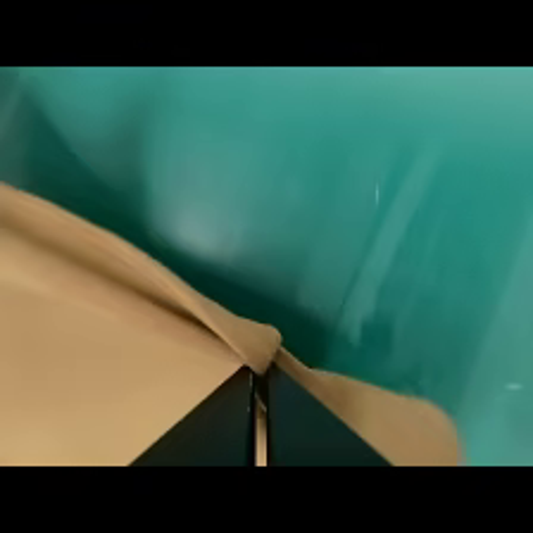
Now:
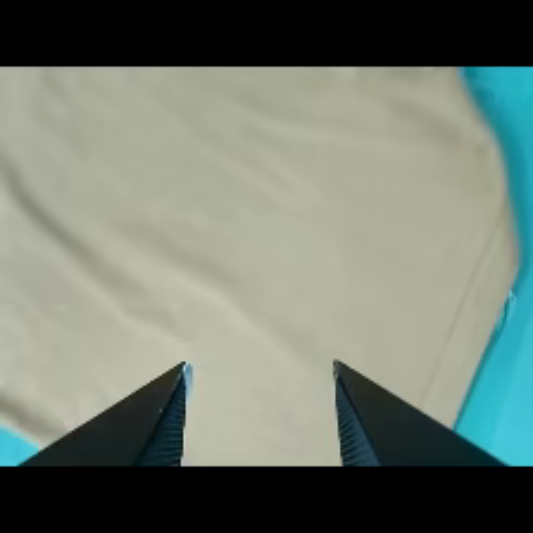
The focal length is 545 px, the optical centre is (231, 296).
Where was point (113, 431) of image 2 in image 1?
on the gripper
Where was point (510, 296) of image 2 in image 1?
out of view
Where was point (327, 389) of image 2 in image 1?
out of view
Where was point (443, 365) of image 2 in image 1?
out of view
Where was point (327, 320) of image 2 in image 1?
out of view
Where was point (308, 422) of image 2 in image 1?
out of view
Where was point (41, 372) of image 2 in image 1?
out of view
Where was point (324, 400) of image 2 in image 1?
out of view
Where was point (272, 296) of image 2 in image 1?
out of view
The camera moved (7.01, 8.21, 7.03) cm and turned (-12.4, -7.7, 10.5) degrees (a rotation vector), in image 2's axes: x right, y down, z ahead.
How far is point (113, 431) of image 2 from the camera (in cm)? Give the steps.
Match in image 1: it moves with the camera, so can't triangulate
Depth by eye ≈ 11.7 cm
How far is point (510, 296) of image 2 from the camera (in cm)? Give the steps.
Match in image 1: out of view, so can't triangulate
Depth by eye ≈ 31.3 cm
